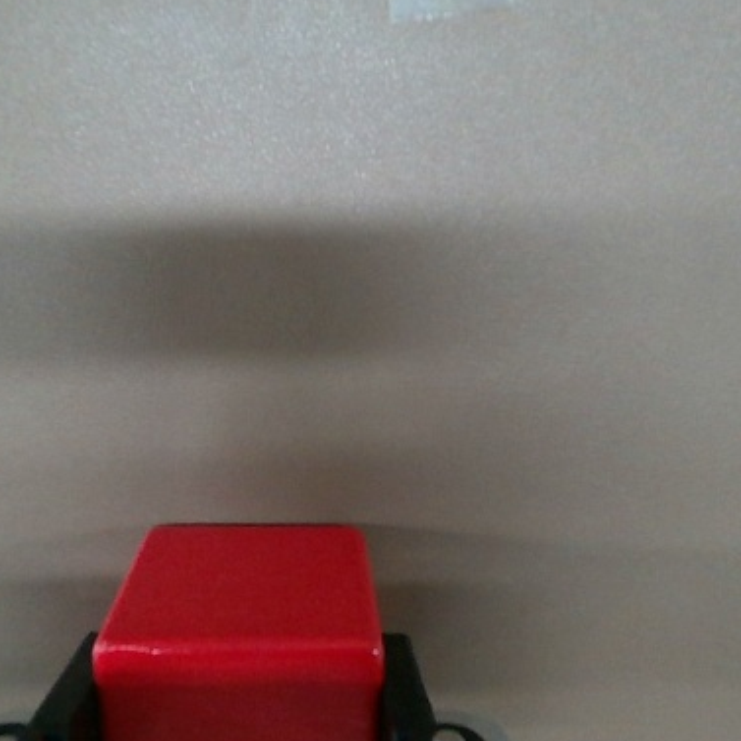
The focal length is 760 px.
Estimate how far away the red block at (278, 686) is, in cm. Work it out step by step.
True size ≈ 4.7 cm
Opposite edges: (99, 686), (380, 686)
Size in pixels = 380 − 99 = 281 px
Distance from the camera = focal length × true size / size in pixels = 760 × 4.7 / 281 = 12.7 cm
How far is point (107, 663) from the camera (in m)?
0.126
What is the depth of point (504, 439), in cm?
16.6
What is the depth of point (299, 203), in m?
0.153
